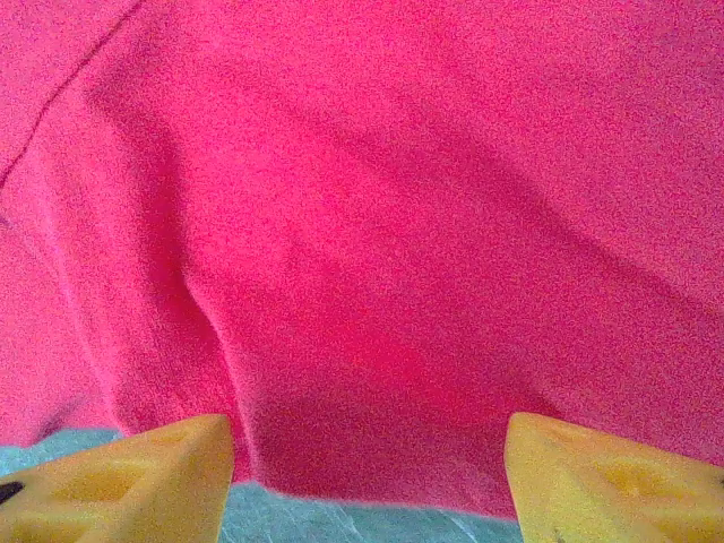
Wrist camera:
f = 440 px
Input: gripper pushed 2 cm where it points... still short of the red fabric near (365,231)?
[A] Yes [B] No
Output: [A]
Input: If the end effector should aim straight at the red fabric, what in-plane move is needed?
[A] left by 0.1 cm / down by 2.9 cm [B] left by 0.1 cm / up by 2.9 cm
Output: [B]
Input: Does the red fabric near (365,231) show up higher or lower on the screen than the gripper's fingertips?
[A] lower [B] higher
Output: [B]
